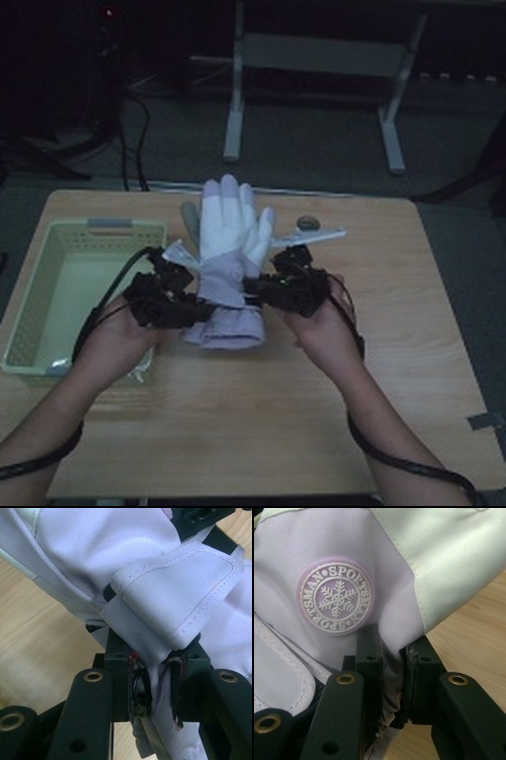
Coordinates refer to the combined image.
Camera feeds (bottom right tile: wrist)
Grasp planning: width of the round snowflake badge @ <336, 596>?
roughly 2.7 centimetres
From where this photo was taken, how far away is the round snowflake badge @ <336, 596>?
8.4 centimetres, roughly.
